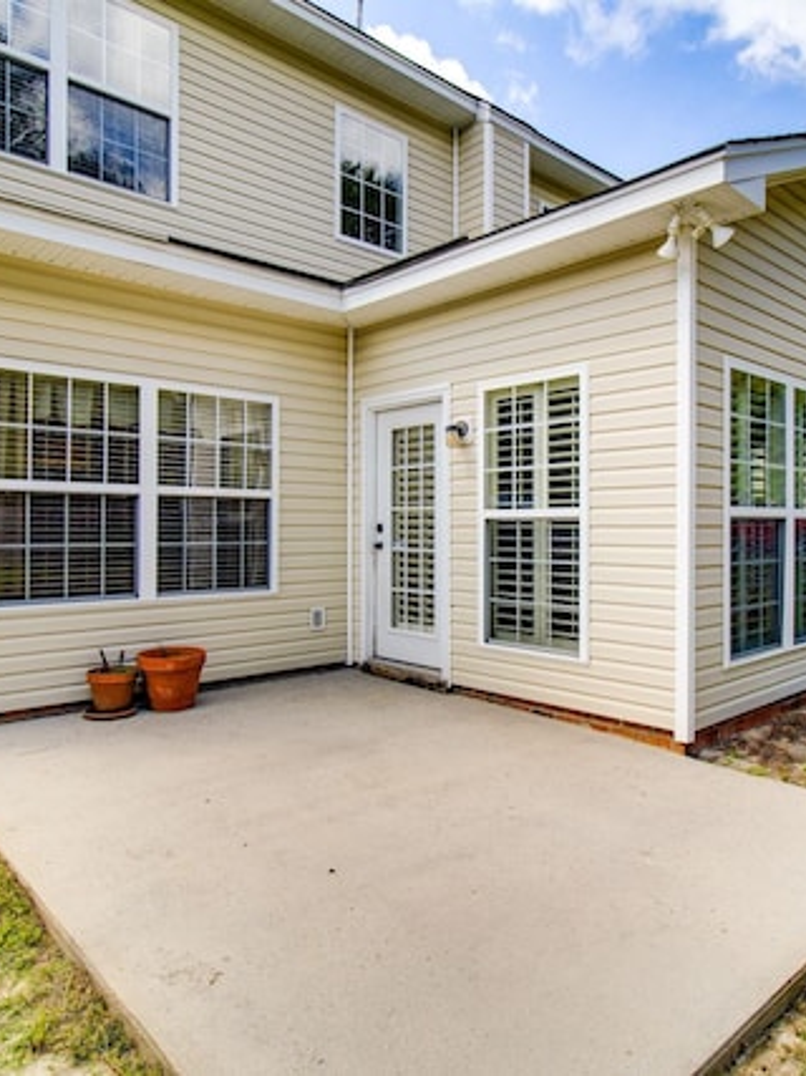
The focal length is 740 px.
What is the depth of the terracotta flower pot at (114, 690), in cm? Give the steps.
Endpoints: (85, 680), (137, 680)
True size ≈ 32.3 cm
Size in pixels = 137 - 85 = 52 px
Distance = focal length × true size / size in pixels = 740 × 32.3 / 52 = 459.7 cm
